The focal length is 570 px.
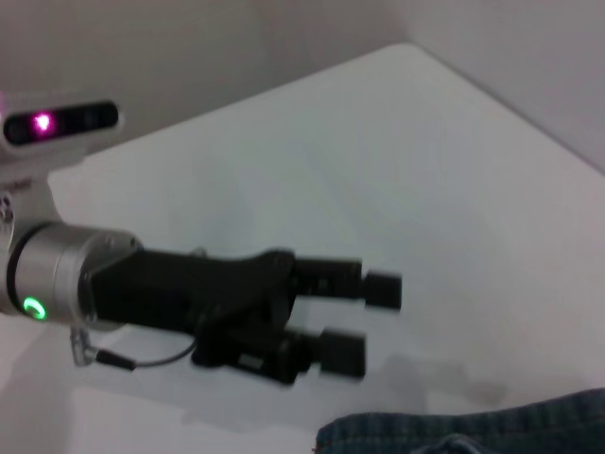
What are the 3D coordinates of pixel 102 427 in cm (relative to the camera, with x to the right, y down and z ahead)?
(-14.4, 13.8, 40.2)

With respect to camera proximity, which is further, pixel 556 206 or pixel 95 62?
pixel 95 62

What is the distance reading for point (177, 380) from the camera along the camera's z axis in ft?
1.37

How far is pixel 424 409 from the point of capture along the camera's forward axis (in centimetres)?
36.2

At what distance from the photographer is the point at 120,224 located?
22.53 inches

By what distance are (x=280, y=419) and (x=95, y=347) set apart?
0.17m

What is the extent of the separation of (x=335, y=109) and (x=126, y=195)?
247mm

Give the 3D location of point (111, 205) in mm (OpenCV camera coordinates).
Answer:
(-206, -24, 599)

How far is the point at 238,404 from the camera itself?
39.2cm

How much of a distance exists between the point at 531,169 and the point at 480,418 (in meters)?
0.25

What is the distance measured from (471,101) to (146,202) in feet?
1.15

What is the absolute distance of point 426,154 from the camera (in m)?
0.55

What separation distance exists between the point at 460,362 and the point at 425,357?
0.075ft

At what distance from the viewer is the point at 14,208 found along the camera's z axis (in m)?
0.31

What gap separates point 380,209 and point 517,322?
0.16 m

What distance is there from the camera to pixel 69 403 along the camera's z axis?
1.390 feet

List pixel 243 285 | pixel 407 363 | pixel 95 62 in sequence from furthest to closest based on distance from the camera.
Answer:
pixel 95 62
pixel 407 363
pixel 243 285

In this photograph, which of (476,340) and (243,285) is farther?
(476,340)

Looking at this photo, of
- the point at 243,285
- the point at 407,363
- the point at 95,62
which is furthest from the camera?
the point at 95,62

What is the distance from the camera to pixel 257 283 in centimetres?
28.0

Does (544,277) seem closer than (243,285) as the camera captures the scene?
No

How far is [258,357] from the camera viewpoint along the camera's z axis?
250mm

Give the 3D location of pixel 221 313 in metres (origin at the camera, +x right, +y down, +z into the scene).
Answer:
(-0.039, 0.038, 0.256)
